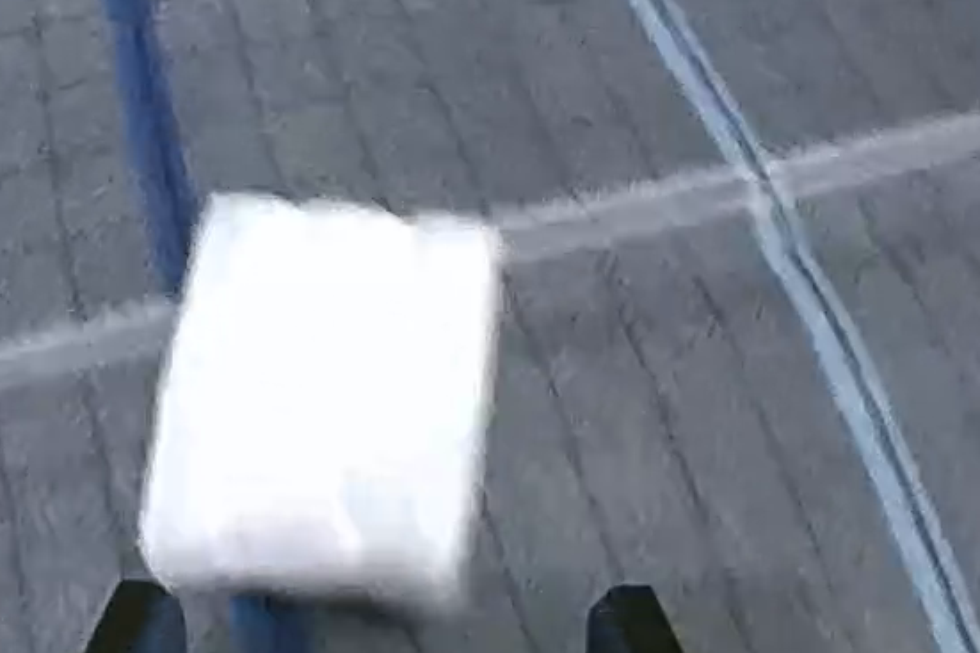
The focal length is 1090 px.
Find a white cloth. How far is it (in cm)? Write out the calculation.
Location: (335, 335)
Endpoints: (298, 593), (347, 204)
Size in the image = sqrt((347 - 298)^2 + (593 - 204)^2) = 392 px
Physical size ≈ 5.8 cm
Depth = focal length * physical size / size in the image = 1090 * 5.8 / 392 = 16.1 cm
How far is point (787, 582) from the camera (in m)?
0.16
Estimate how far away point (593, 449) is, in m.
0.17
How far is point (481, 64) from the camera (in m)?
0.20
